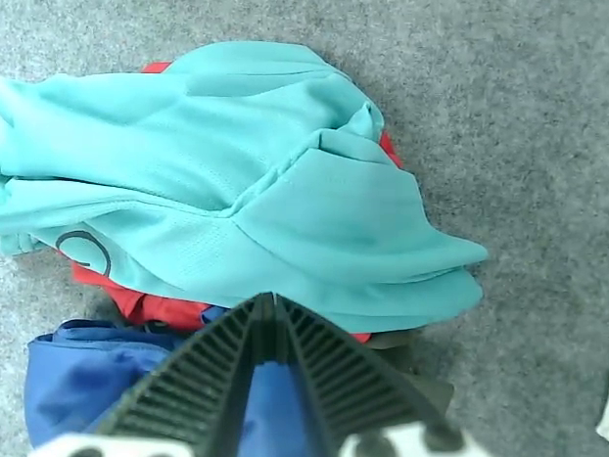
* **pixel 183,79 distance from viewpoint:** 8 inches
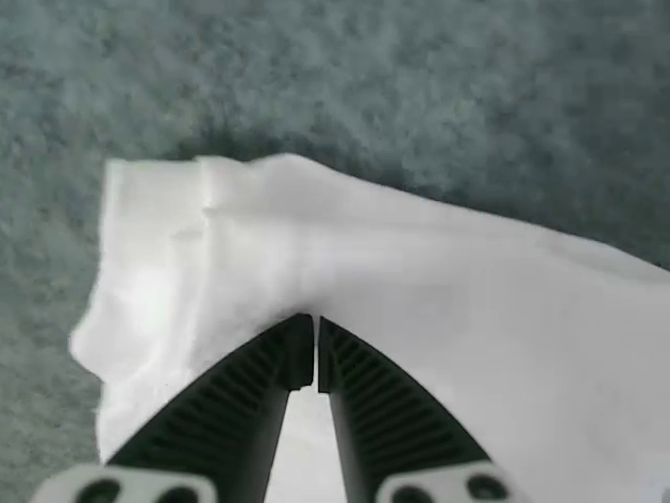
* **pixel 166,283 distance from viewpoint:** 5 inches
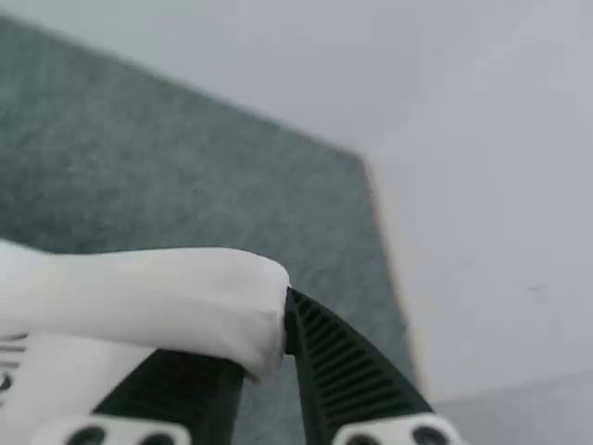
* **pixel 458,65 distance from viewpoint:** 23 inches
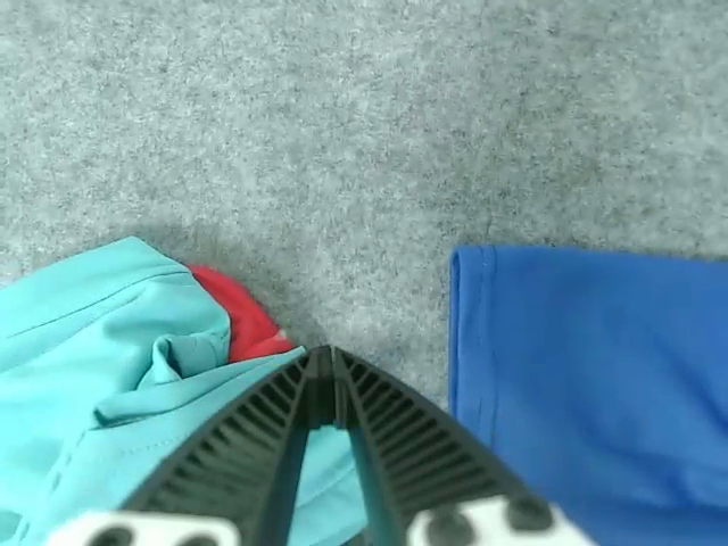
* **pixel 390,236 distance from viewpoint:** 10 inches
